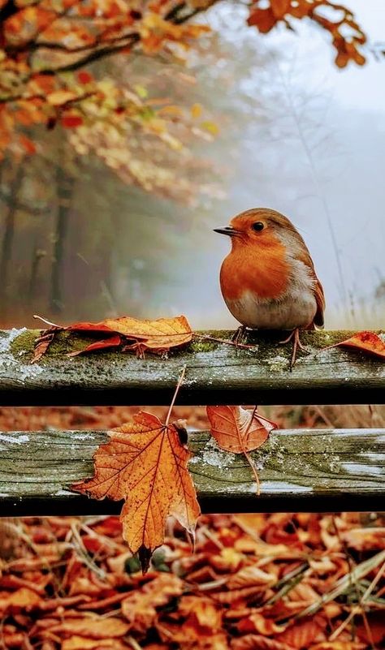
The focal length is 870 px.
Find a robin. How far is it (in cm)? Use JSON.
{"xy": [271, 276], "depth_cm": 66.1}
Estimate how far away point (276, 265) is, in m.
0.667
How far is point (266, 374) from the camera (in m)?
0.635
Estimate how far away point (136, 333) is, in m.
0.639
